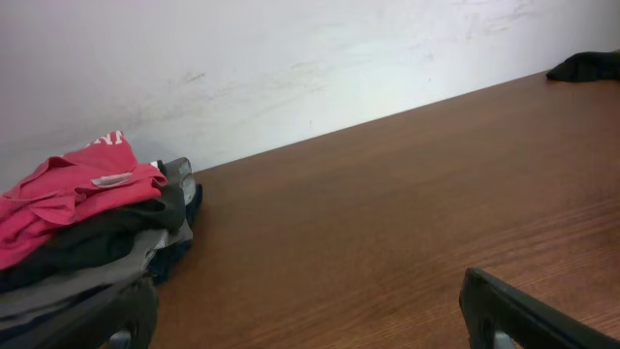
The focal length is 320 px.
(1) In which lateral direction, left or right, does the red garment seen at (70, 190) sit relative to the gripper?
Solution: left
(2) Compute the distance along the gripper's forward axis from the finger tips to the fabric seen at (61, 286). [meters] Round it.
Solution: 0.15 meters in the pointing direction.
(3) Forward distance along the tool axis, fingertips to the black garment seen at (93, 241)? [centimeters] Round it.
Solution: That'd be 18 centimeters.
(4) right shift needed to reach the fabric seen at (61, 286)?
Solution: No
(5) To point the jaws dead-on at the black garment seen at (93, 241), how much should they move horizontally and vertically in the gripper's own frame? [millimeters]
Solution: It's 222 millimeters left and 130 millimeters down in the gripper's frame.
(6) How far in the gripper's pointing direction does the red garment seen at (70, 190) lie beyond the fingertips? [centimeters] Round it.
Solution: Approx. 21 centimeters.
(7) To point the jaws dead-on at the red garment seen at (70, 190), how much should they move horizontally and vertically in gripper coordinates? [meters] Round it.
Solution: The alignment correction needed for the red garment seen at (70, 190) in the tool frame is 0.25 meters left and 0.09 meters down.
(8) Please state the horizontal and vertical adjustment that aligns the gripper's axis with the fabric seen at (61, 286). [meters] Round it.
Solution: The in-plane displacement from the gripper axis to the fabric seen at (61, 286) amounts to 0.24 meters left and 0.16 meters down.
